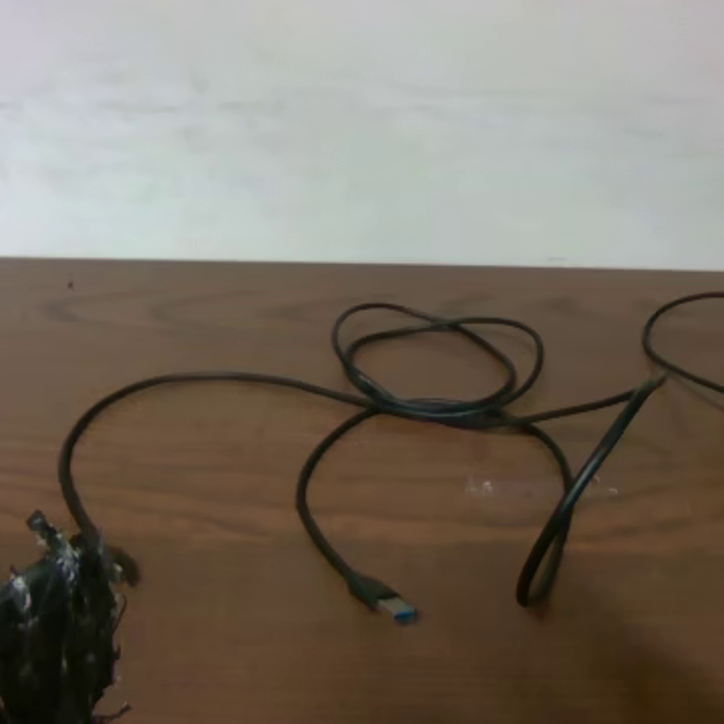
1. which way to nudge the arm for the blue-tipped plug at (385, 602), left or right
Left.
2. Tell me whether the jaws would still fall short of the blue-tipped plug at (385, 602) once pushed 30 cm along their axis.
No.
